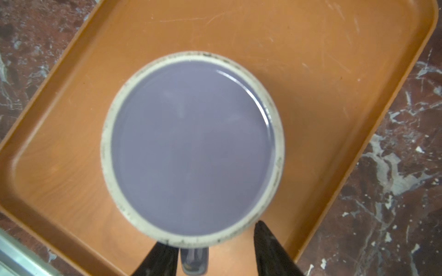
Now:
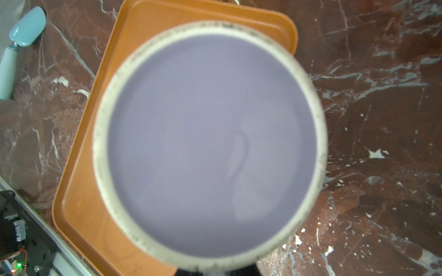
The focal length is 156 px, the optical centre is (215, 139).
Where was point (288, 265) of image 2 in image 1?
[374, 263]
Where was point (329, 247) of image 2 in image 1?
[416, 245]
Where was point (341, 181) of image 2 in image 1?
[437, 179]
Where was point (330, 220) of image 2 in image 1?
[421, 218]
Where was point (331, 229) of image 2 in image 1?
[421, 226]
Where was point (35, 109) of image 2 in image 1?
out of view
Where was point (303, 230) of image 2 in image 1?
[395, 226]
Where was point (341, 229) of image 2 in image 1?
[429, 227]
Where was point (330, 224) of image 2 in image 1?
[420, 222]
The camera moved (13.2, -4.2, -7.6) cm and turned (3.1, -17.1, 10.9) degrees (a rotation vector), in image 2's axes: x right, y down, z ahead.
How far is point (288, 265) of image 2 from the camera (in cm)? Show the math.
In image 1: (374, 263)
Lens distortion: small, but non-square pixels can throw off triangulation
Estimated depth ≈ 16.6 cm
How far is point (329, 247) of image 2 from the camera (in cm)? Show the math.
In image 1: (416, 245)
Lens distortion: small, but non-square pixels can throw off triangulation
Estimated depth ≈ 15.6 cm
